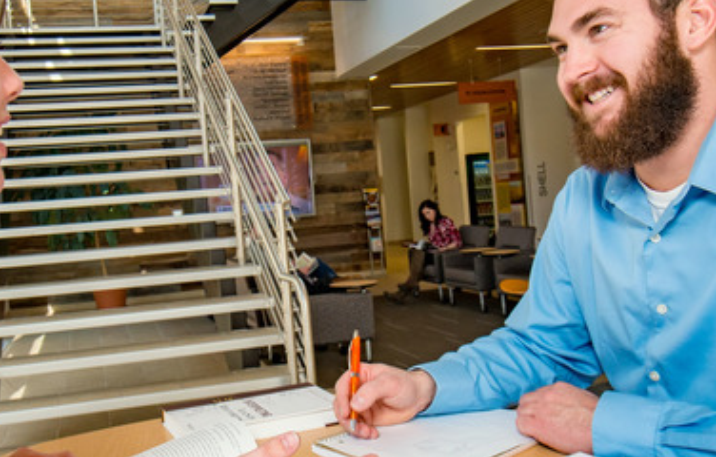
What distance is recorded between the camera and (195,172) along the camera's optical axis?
5686 millimetres

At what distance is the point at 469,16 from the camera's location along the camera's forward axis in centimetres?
714

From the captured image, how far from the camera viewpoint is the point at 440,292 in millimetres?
9603

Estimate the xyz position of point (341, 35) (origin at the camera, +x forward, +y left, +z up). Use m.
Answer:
(9.96, 0.22, 2.41)

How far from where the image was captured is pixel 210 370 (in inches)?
230

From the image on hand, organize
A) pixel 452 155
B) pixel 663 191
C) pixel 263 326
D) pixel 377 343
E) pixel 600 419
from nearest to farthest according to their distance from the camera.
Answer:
pixel 600 419 → pixel 663 191 → pixel 263 326 → pixel 377 343 → pixel 452 155

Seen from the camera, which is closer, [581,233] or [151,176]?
[581,233]

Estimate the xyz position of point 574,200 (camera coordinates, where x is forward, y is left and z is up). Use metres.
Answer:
(1.60, -0.42, 0.06)

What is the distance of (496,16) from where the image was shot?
804 cm

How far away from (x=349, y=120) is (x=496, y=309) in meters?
3.67

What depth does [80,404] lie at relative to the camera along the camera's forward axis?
156 inches

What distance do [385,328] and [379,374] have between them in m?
6.47

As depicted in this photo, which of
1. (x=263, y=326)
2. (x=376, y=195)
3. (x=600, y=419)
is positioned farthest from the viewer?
(x=376, y=195)

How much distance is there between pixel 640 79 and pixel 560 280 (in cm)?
44

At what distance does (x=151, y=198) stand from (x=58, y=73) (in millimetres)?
2593

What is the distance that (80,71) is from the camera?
750cm

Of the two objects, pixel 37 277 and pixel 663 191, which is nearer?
pixel 663 191

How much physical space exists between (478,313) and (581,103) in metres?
6.98

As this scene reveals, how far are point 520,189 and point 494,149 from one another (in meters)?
0.90

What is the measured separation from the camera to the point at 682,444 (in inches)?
44.5

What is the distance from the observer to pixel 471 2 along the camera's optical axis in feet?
21.7

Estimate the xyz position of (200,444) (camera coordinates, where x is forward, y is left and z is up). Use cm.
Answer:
(121, 24, -33)

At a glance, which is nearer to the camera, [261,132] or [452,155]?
[261,132]
